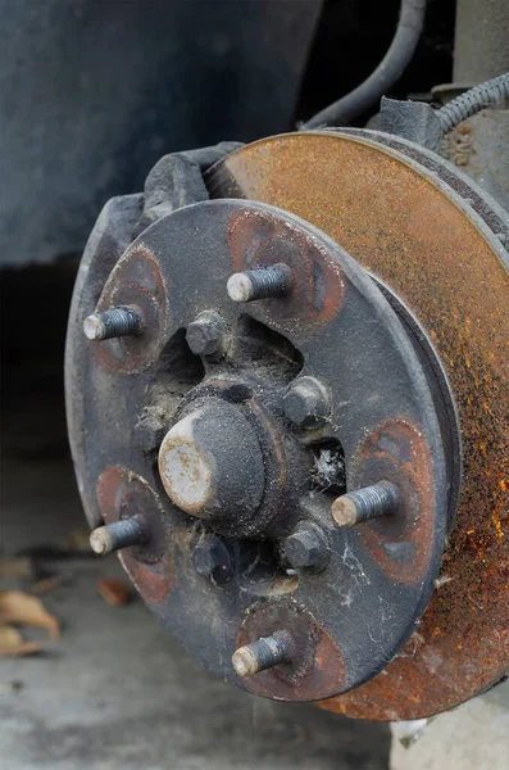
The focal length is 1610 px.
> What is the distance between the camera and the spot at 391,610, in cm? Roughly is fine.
52cm
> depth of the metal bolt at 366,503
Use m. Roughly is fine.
0.50m
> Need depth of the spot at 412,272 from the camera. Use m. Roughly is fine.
0.55m
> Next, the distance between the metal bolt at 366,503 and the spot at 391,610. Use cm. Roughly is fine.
4cm
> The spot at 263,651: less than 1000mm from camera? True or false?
True
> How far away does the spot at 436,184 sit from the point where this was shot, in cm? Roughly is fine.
55cm
